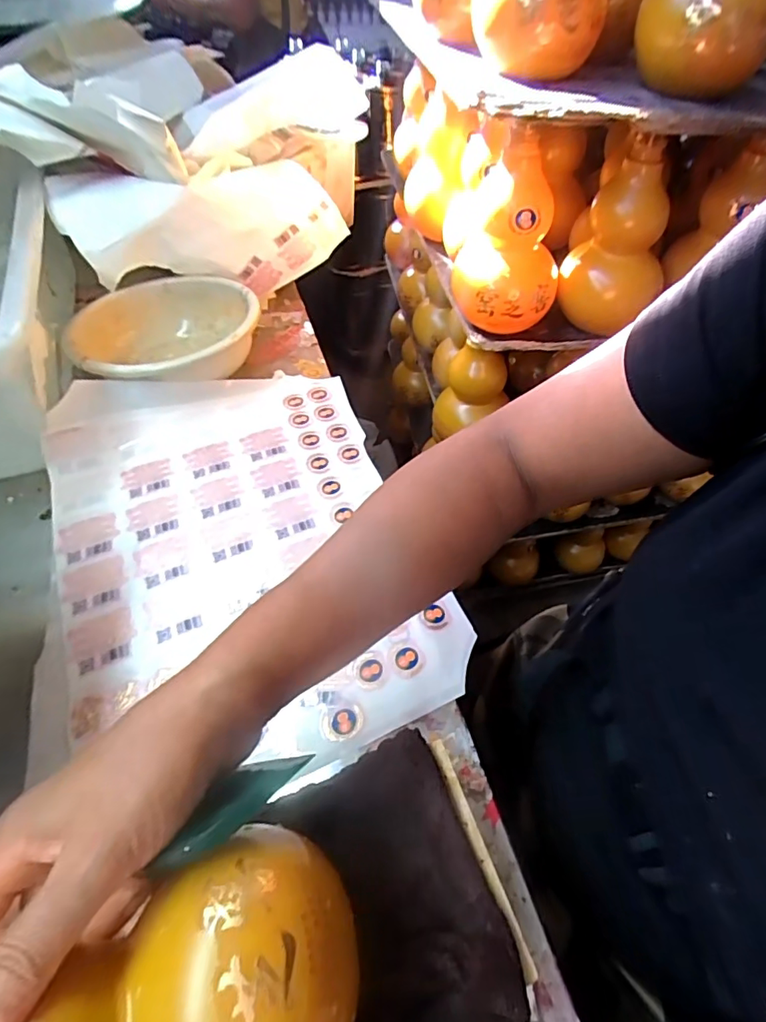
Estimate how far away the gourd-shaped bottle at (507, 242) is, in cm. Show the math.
Endpoints: (512, 126), (523, 331)
Real size ≈ 19.0 cm
Size in pixels = √((523 - 512)² + (331 - 126)²) = 205 px
Focal length ≈ 510 px
Distance = focal length × real size / size in pixels = 510 × 19.0 / 205 = 47.3 cm
